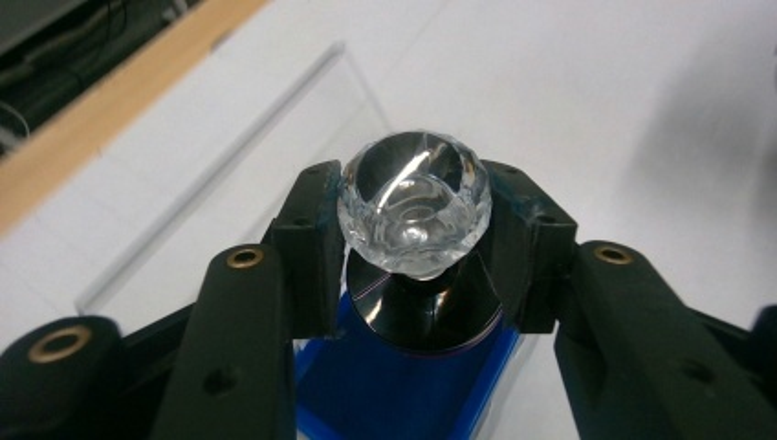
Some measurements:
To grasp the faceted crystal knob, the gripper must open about 4cm.
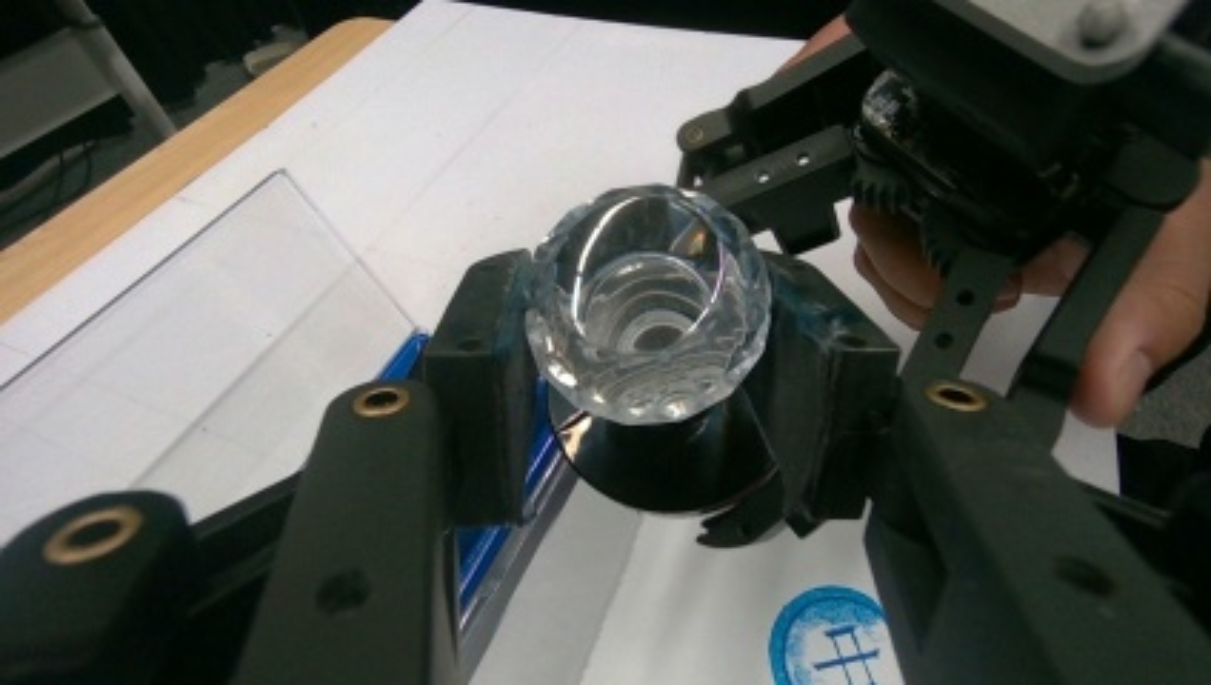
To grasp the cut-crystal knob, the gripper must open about 4cm.
